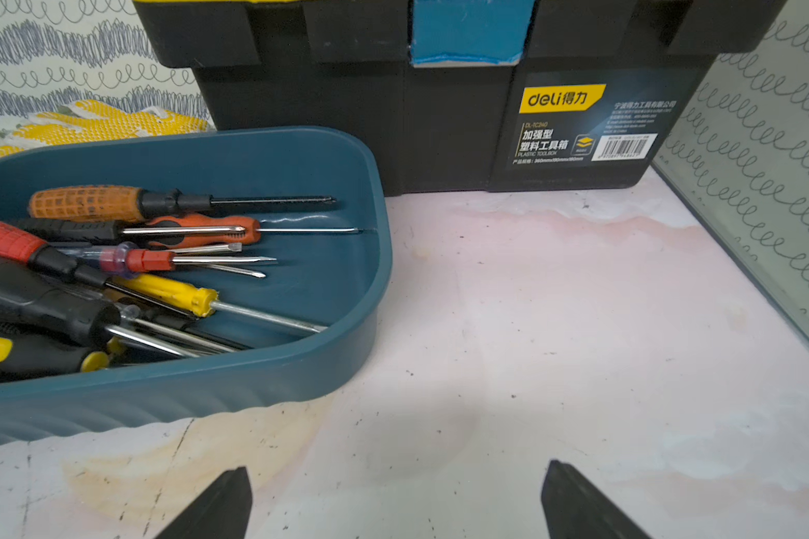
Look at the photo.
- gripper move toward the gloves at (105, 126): 27.4 centimetres to the left, then 6.9 centimetres up, then 29.2 centimetres forward
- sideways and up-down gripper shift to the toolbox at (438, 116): 2.9 centimetres to the right, then 7.9 centimetres up
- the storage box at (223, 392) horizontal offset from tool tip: 7.6 centimetres to the left
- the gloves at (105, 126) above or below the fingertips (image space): above
